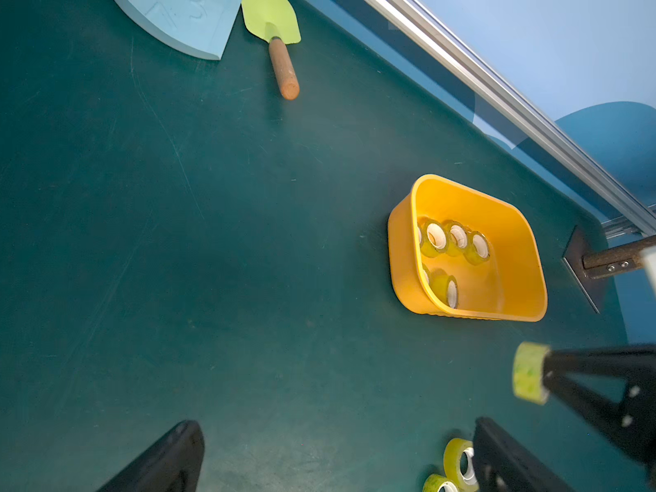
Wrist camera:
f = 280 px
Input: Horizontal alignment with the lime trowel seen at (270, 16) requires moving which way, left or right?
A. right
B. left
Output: B
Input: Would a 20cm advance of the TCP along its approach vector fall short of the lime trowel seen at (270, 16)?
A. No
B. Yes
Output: B
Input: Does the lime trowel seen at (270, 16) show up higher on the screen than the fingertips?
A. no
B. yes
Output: B
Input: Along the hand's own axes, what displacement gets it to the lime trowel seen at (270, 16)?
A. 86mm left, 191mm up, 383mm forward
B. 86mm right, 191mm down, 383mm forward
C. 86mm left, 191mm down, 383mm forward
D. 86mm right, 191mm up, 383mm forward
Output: A
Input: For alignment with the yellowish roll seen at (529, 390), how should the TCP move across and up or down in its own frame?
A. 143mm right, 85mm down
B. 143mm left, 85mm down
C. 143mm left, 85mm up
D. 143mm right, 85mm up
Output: A
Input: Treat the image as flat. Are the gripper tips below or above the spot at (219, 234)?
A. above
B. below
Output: B
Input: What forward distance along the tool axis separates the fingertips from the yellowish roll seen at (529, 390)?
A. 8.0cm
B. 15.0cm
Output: A
